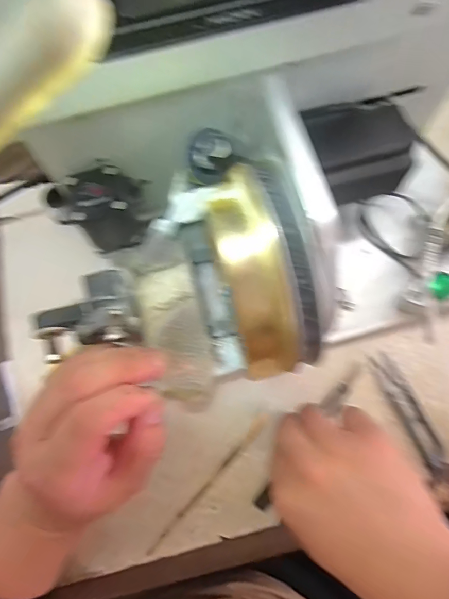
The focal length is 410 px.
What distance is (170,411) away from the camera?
0.351 meters

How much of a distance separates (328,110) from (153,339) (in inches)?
9.10

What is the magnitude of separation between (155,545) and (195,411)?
0.110 metres

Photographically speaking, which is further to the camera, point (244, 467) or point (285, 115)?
point (244, 467)

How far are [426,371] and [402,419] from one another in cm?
5.0

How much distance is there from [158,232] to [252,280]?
0.210 feet

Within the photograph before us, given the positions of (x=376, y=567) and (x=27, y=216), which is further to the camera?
(x=27, y=216)

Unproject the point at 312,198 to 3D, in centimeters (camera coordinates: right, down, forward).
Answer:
(4.1, -4.6, 18.9)

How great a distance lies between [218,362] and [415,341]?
18.4cm

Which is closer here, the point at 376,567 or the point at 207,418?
the point at 376,567

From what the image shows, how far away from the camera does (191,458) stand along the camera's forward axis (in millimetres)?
352

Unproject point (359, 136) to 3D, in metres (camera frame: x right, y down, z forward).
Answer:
(0.099, -0.120, 0.301)

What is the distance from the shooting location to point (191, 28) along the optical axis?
0.192 m

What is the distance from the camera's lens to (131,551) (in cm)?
33.4

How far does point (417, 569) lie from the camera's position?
229mm

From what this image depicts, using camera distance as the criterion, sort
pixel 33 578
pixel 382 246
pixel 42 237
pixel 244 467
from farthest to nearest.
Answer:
pixel 42 237
pixel 382 246
pixel 244 467
pixel 33 578

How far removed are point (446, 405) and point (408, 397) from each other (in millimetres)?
33

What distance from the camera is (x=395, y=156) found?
302 mm

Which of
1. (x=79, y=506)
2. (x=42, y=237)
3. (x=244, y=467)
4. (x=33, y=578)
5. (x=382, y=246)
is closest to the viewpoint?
(x=79, y=506)

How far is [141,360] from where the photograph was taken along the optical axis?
226 millimetres

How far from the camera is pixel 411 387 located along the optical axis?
0.367m

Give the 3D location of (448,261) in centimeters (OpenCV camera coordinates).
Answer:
(21.1, -3.6, 38.6)

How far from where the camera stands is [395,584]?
0.231 m
